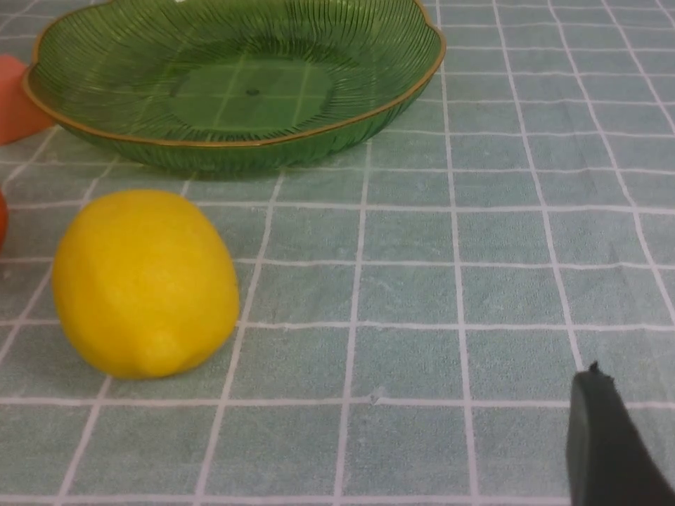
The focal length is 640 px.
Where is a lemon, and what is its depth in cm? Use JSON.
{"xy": [144, 275], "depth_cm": 23.2}
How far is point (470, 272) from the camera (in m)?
0.309
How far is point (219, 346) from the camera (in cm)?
25.7
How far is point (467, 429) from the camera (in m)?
0.246
